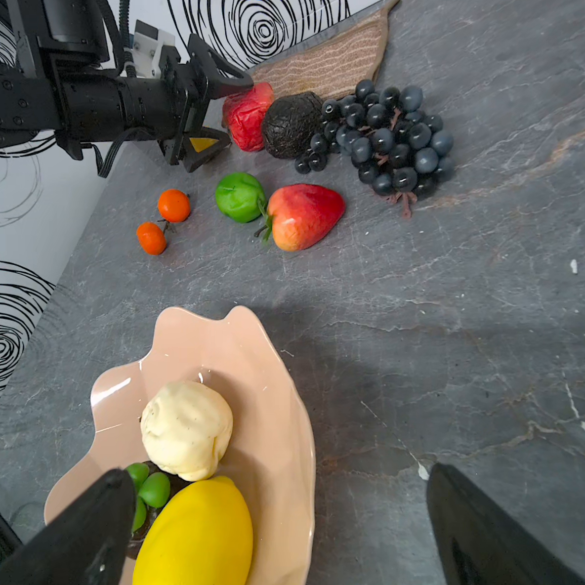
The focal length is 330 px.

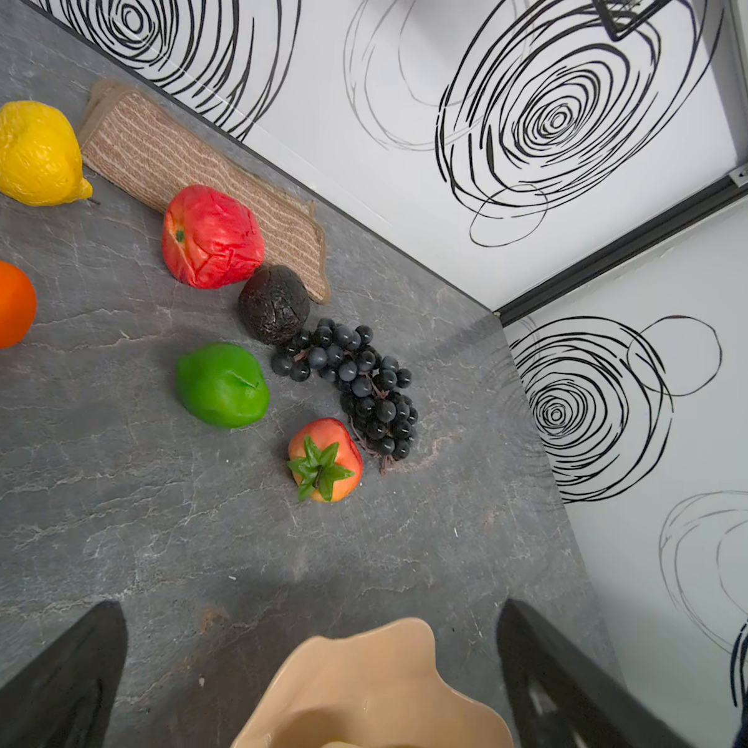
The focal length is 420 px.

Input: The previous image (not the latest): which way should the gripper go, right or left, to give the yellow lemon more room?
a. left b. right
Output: b. right
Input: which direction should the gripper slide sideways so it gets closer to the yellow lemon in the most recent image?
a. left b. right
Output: a. left
